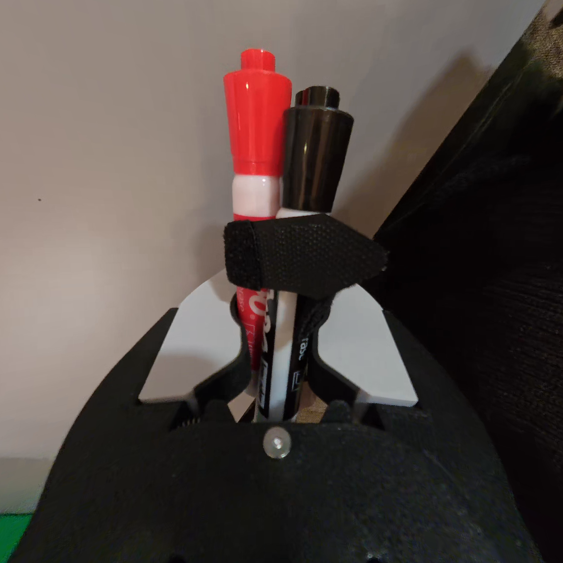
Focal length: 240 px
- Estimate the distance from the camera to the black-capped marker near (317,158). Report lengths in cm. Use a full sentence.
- The distance between the lens and the black-capped marker near (317,158) is 5.8 centimeters.
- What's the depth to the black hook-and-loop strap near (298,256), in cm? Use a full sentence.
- The black hook-and-loop strap near (298,256) is at a depth of 6.5 centimeters.
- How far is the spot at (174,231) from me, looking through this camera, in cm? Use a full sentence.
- The camera sees the spot at (174,231) at a depth of 12.8 centimeters.
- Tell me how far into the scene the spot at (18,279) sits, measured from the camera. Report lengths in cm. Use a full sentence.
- From the lens, the spot at (18,279) is about 12.2 centimeters away.
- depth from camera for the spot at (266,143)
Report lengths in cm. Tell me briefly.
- The spot at (266,143) sits 6.5 centimeters from the camera.
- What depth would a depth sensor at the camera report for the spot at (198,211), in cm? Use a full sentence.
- From the lens, the spot at (198,211) is about 12.6 centimeters away.
